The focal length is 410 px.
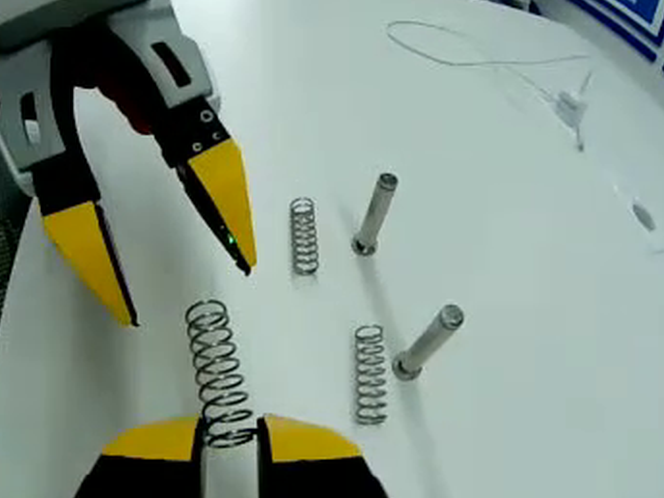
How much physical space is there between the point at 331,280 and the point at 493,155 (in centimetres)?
22.6

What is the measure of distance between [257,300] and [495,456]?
0.539ft

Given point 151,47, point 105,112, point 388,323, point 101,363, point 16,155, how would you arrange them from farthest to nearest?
point 105,112 → point 388,323 → point 101,363 → point 151,47 → point 16,155

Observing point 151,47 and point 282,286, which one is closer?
point 151,47

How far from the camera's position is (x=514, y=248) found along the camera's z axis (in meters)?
0.293

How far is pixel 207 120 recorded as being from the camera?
0.475 feet

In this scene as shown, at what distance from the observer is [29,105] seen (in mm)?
121

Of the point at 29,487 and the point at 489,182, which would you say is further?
the point at 489,182

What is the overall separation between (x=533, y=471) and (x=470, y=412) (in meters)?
0.059

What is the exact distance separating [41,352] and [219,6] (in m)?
0.535

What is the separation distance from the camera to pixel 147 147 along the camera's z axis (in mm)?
287

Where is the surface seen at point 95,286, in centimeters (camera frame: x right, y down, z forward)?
(-7.9, 1.4, 12.1)

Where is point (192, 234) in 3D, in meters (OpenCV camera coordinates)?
(-0.087, -0.009, 0.244)

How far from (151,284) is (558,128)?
0.488 m

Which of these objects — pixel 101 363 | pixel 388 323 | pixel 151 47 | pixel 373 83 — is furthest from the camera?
pixel 373 83

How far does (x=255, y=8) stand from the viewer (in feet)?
1.687

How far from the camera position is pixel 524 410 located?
0.213m

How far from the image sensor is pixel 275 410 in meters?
0.188

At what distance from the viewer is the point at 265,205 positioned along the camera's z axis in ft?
0.891

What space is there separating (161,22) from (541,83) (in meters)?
0.575

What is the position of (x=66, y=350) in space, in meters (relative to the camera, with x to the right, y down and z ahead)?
(-0.138, 0.057, 0.180)

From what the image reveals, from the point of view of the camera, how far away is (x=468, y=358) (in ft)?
0.749

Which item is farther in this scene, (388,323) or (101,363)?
(388,323)
